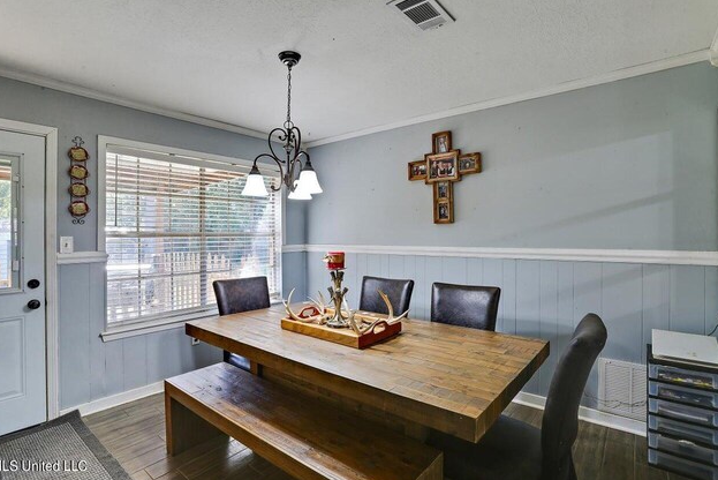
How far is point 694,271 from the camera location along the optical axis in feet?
7.53

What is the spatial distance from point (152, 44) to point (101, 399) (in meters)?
2.55

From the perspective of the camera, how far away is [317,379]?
1.60 m

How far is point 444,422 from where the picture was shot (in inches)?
48.2

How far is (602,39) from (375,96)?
4.95 feet

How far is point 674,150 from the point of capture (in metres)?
2.36

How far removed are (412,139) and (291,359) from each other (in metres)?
2.49

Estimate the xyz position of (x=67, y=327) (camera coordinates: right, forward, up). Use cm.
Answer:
(-212, 266, -63)

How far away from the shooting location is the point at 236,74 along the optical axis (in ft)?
8.24

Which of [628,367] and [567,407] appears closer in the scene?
[567,407]

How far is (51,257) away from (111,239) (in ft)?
1.31

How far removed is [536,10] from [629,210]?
147cm

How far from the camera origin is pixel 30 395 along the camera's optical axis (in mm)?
2501

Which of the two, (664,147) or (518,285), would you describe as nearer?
(664,147)

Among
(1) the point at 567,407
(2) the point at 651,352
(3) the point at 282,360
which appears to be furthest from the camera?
(2) the point at 651,352

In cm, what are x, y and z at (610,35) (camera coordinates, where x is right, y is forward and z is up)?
(140, 207, 114)

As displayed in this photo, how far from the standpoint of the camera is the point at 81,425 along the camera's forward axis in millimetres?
2525

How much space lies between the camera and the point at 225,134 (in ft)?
11.9

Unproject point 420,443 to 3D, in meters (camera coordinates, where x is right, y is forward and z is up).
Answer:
(0.26, 1.55, -0.86)

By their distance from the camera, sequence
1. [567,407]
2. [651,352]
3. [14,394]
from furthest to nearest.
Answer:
[14,394]
[651,352]
[567,407]

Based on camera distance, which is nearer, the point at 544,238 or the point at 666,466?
the point at 666,466

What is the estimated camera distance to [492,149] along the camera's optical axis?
3.05 meters

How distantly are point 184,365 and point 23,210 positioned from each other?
1.70 m
